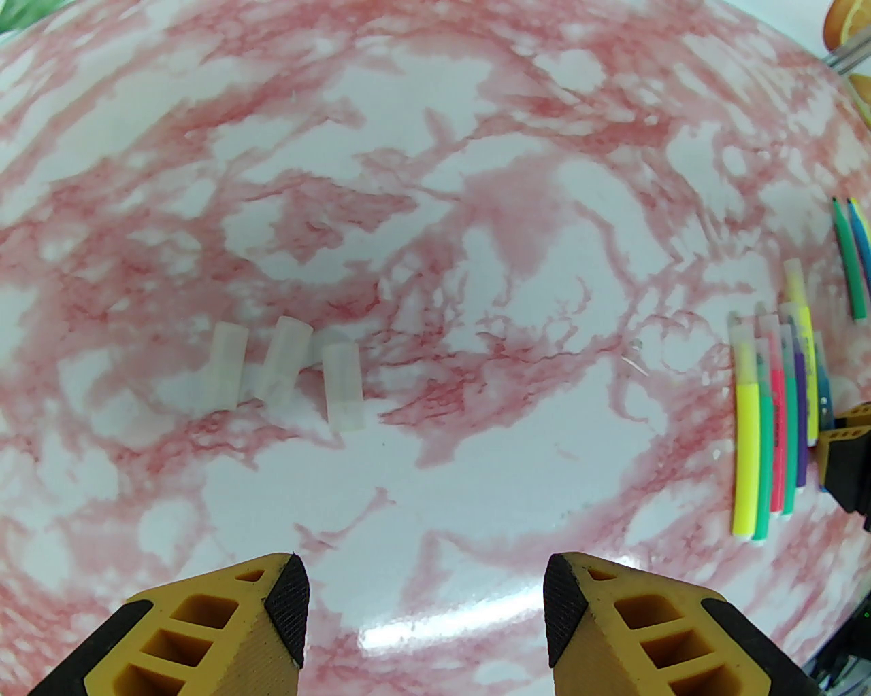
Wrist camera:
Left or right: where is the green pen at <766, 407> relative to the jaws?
right

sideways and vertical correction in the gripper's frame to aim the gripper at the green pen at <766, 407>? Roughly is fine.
215 millimeters to the right; 45 millimeters down

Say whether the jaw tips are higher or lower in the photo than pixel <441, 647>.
higher

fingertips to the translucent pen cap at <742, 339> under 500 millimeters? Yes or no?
yes

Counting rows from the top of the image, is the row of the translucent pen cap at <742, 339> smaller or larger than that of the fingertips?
smaller

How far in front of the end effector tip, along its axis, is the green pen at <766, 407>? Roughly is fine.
105 millimeters

